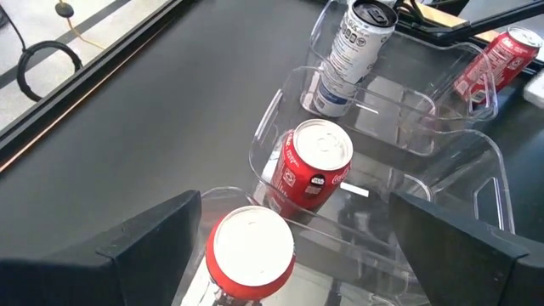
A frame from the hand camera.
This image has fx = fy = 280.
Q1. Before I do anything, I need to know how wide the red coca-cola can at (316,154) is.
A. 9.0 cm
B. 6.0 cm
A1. B

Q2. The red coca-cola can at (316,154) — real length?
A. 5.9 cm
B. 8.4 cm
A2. B

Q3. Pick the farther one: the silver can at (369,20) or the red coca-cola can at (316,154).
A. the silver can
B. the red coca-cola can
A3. A

